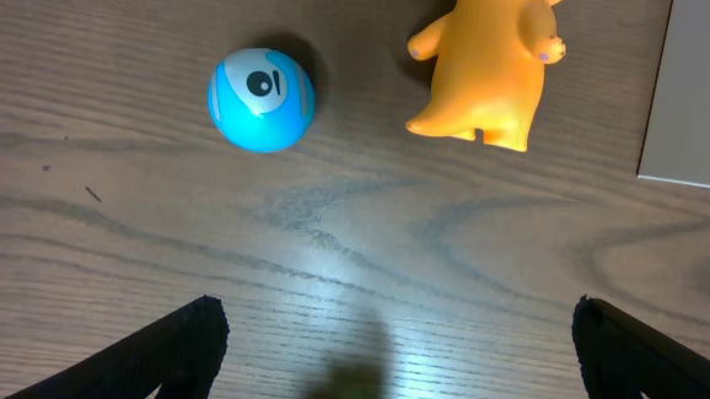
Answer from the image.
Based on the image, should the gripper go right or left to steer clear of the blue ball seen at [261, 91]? right
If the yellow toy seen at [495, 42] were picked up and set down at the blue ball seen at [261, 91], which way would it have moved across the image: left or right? left
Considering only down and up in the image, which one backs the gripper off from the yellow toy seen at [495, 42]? down
